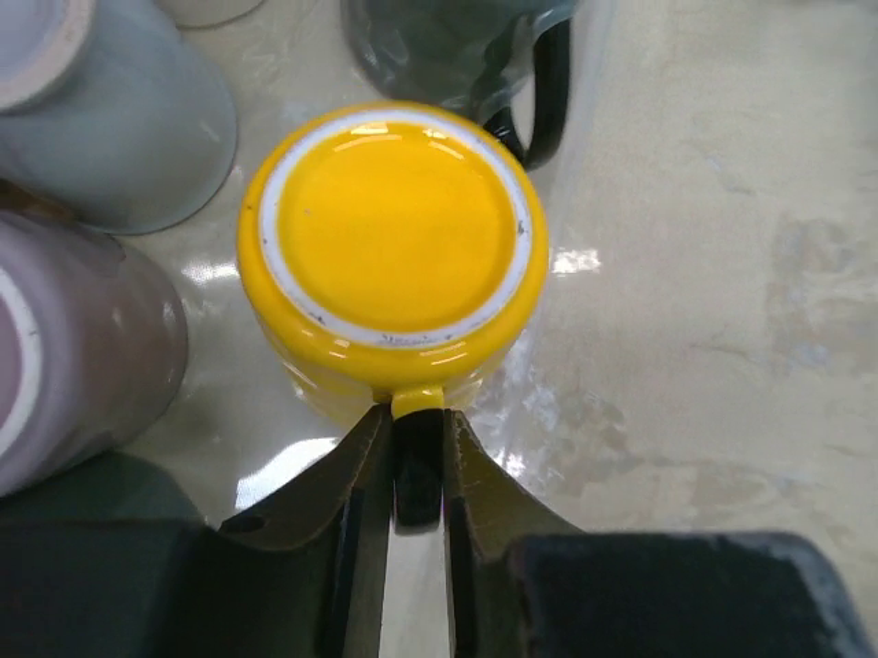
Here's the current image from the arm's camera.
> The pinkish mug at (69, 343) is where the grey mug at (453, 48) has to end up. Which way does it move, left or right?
left
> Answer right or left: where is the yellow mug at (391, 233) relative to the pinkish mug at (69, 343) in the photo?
right
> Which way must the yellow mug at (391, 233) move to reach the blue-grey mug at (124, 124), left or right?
left
